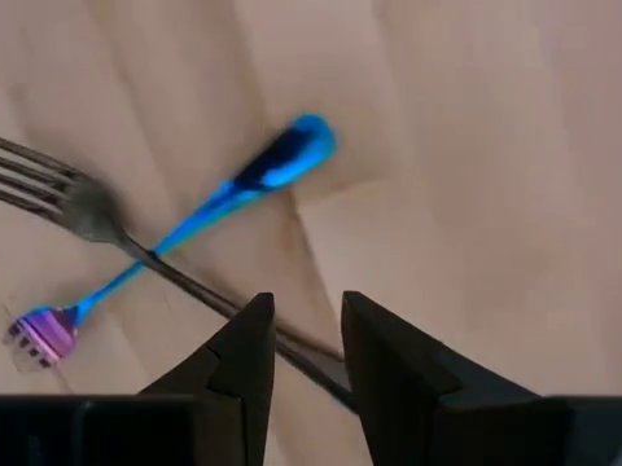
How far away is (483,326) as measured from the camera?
0.544ft

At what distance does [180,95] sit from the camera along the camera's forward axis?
146 mm

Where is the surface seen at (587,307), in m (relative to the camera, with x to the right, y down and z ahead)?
(0.100, 0.027, 0.161)

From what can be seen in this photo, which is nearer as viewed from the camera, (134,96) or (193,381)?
(193,381)

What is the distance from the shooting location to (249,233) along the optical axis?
16.0cm

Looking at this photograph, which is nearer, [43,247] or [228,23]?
[228,23]

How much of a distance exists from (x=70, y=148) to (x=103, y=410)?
0.149 meters

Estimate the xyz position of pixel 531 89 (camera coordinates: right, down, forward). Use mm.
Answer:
(70, -46, 141)

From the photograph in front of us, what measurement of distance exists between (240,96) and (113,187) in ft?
0.200

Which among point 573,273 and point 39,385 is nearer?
point 573,273

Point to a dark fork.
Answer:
[57,194]

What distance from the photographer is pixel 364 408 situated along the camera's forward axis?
8.9 centimetres

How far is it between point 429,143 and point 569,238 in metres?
0.060

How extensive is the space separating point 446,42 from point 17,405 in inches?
5.74

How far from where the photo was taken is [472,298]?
16.3 centimetres

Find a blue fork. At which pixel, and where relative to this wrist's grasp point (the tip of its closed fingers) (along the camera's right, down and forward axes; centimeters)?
[174, 233], offset (-5.4, -1.9, 5.0)

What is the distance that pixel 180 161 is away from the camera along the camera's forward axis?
153mm

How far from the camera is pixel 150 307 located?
171 millimetres

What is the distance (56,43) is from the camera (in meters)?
0.143
